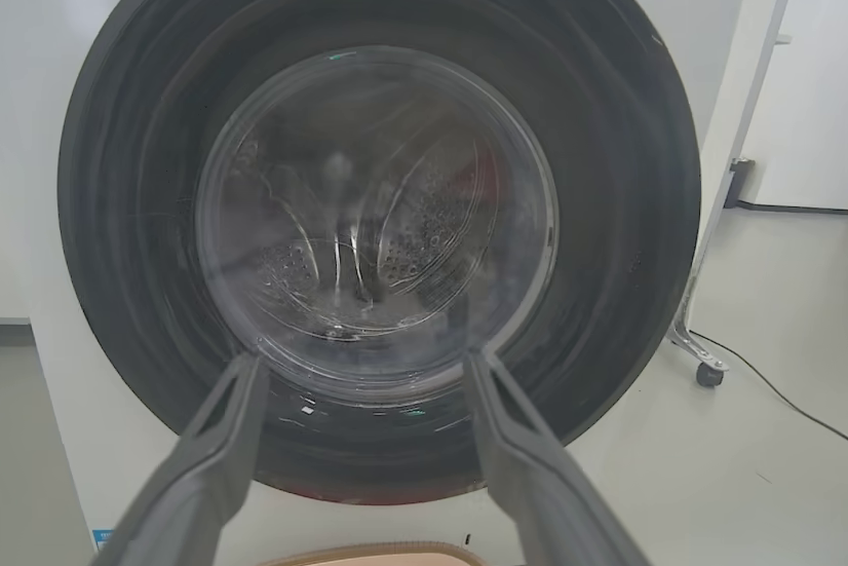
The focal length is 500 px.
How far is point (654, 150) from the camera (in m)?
0.335
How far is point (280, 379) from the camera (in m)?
0.439
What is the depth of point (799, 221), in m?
2.855
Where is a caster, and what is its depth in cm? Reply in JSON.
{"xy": [709, 376], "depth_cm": 109.2}
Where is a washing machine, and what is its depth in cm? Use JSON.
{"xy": [344, 121], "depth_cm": 39.0}
